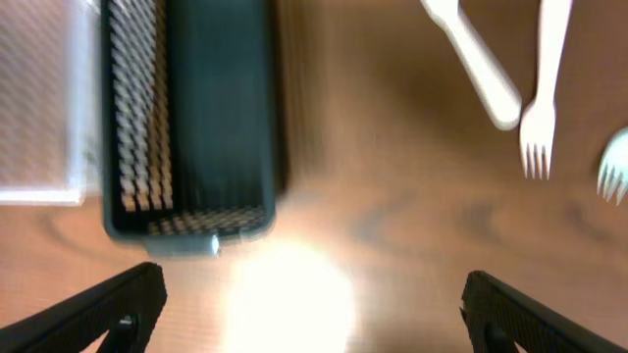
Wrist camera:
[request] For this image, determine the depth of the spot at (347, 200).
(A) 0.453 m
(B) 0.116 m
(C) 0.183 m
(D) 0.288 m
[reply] (D)
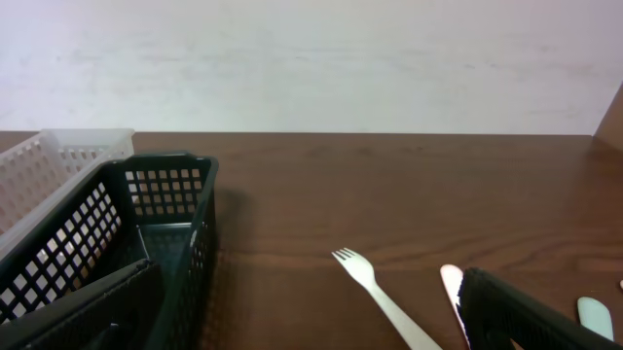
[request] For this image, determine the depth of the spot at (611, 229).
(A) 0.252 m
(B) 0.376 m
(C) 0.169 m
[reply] (B)
